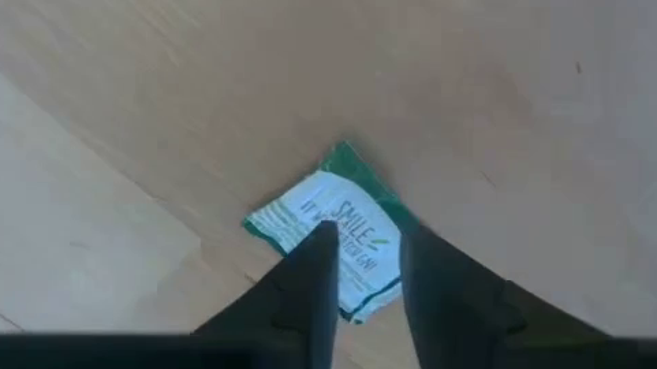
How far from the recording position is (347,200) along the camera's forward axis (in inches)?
5.37

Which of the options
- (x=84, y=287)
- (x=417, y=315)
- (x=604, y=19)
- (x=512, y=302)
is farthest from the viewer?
(x=84, y=287)

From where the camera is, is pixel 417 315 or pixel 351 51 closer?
pixel 417 315

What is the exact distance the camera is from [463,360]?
6.7 centimetres

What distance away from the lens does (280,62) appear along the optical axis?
13.6cm

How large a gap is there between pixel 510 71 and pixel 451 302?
0.09 m

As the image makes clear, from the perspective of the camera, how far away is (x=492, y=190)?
143mm

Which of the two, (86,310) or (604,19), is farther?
(86,310)

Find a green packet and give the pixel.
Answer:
(366, 233)

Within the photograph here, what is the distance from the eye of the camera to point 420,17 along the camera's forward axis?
12.9 cm

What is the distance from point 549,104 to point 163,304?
147 millimetres

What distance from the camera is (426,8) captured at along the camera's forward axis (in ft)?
0.42

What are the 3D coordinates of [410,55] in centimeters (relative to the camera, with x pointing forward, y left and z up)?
(13.2, -2.5, 3.9)

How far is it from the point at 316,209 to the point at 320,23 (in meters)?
0.06

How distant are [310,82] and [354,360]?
10.3 centimetres

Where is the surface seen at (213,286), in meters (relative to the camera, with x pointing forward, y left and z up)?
(0.159, 0.041, -0.036)

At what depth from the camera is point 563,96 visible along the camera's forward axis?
0.13 metres

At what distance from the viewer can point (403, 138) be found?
0.461 feet
